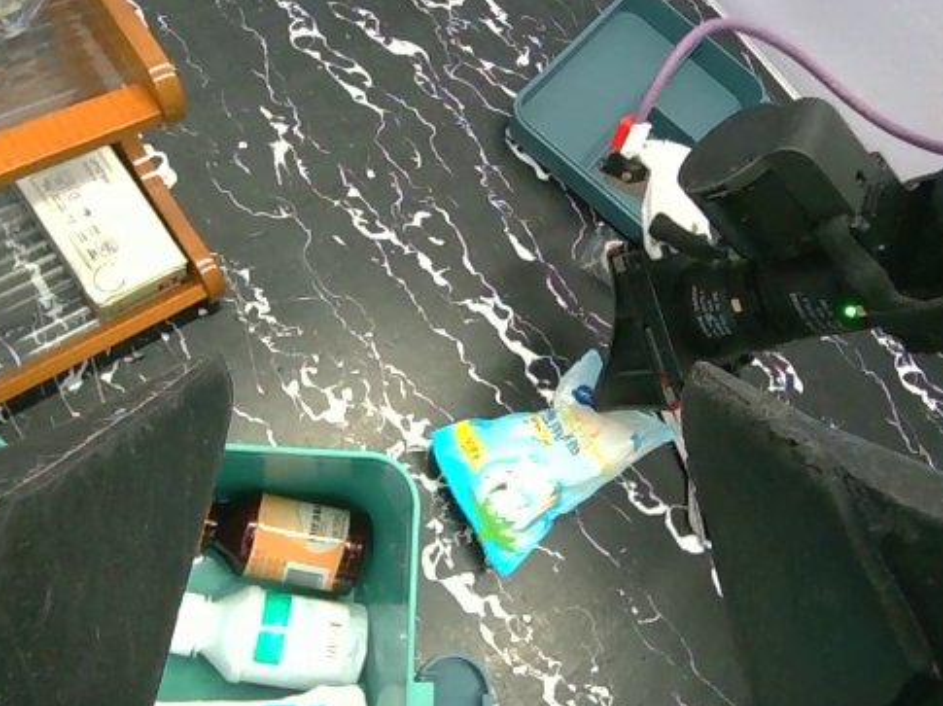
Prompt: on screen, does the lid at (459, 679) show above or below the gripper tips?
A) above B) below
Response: B)

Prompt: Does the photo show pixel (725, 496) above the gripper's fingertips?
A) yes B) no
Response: B)

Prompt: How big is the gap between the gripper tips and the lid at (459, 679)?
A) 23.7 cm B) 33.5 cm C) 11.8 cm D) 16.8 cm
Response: A)

